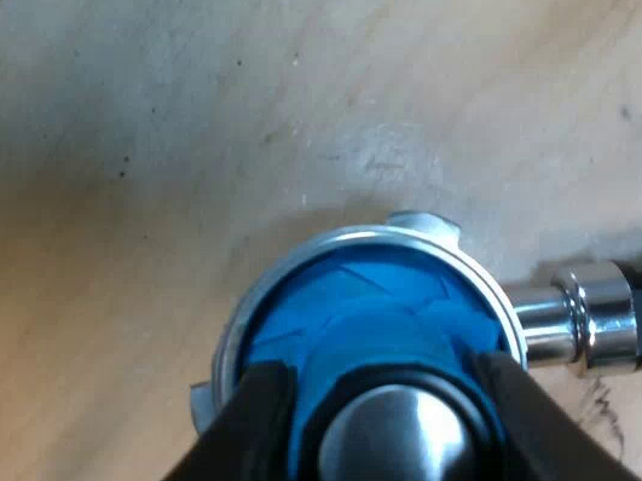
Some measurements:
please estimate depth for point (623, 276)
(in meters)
0.163

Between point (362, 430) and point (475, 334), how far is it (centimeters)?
5.5

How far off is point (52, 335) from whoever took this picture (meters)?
0.169

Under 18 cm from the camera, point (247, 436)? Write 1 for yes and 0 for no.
1

